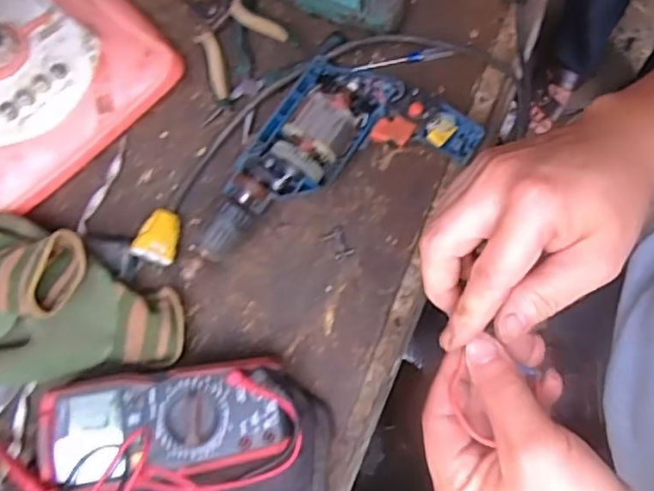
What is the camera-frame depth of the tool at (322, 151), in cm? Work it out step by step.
Edge pixels: (196, 244), (485, 133)
Real size across the line of sight ≈ 28.6 cm
Size in the image = sqrt((485 - 196)^2 + (244 - 133)^2) = 310 px
Focal length ≈ 620 px
Depth = focal length * real size / size in the image = 620 * 28.6 / 310 = 57.2 cm
